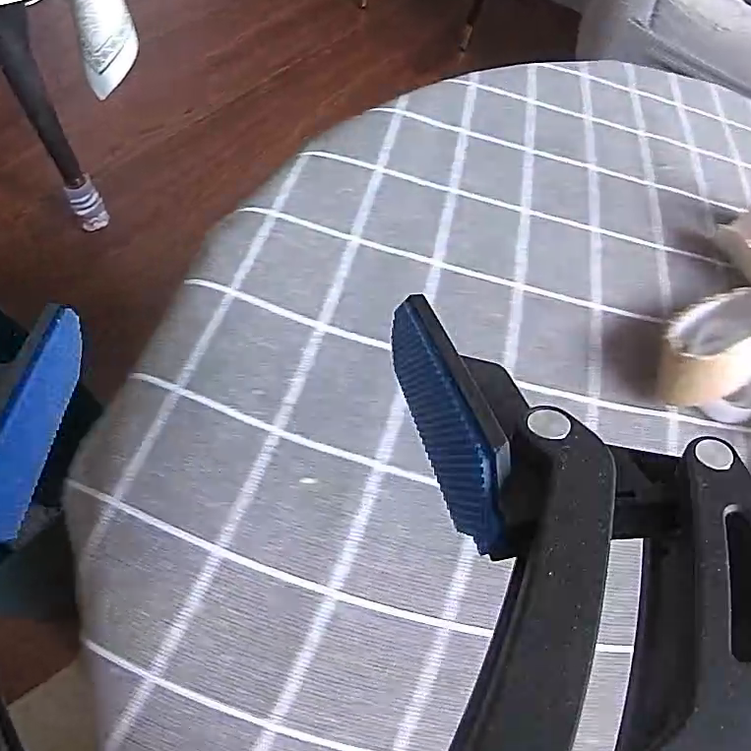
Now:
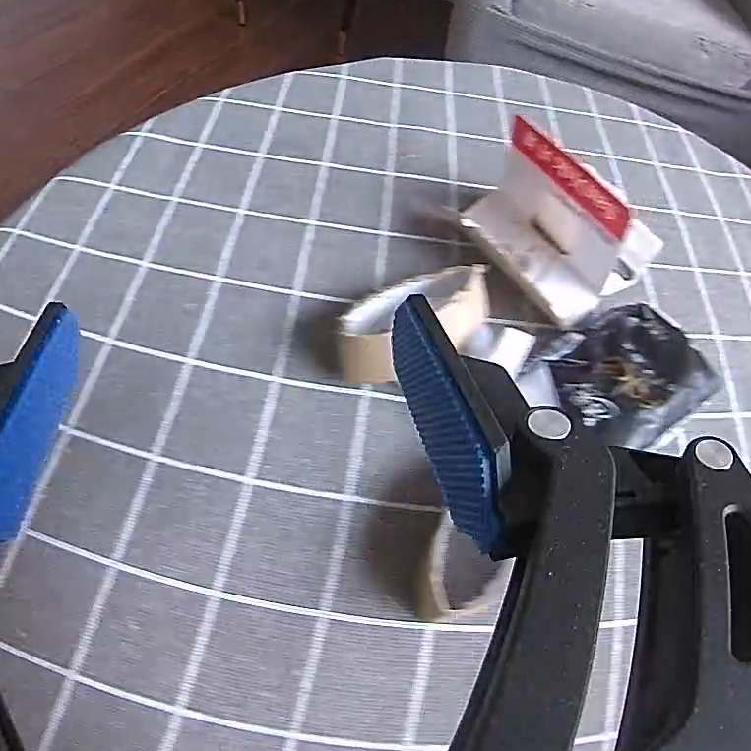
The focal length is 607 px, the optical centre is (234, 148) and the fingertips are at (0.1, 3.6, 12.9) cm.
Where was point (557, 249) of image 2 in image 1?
out of view
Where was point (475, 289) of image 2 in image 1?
out of view
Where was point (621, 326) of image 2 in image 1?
out of view
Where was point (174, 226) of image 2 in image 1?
[459, 222]
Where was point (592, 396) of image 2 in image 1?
out of view
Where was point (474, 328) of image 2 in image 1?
out of view
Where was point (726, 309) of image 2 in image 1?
out of view
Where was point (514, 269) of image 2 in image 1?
out of view
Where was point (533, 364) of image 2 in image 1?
out of view
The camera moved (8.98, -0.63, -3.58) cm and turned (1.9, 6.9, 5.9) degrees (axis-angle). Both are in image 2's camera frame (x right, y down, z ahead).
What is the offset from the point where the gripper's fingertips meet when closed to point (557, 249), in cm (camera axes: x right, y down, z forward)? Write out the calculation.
Match in image 1: out of view, so can't triangulate
Depth ≈ 23.6 cm
Right of the camera ≈ 14.2 cm
Down from the camera ≈ 4.4 cm
From the fingertips = (right, down, depth) - fingertips = (14.2, 4.4, 23.6) - (0.1, 3.6, 12.9) = (14.1, 0.8, 10.7) cm
Between the fingers? no
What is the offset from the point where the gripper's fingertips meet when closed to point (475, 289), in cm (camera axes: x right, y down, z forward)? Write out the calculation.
Match in image 1: out of view, so can't triangulate
Depth ≈ 20.0 cm
Right of the camera ≈ 8.6 cm
Down from the camera ≈ 5.0 cm
From the fingertips = (right, down, depth) - fingertips = (8.6, 5.0, 20.0) - (0.1, 3.6, 12.9) = (8.5, 1.4, 7.1) cm
Between the fingers? no
